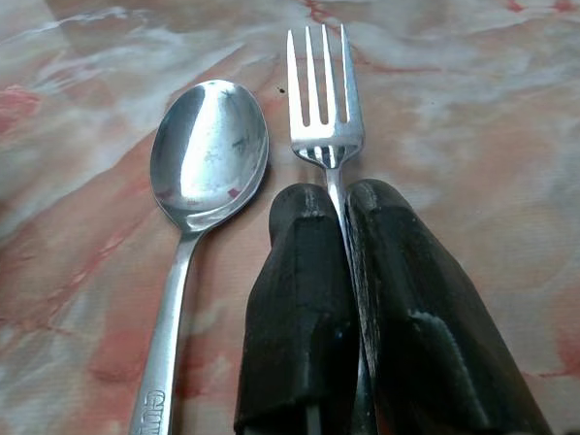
**please estimate depth for point x=25, y=92**
192 mm

**How far does the camera sit from point x=31, y=60?**
216 mm

**Need the farther of point x=565, y=226 and point x=208, y=28 from the camera.**
point x=208, y=28

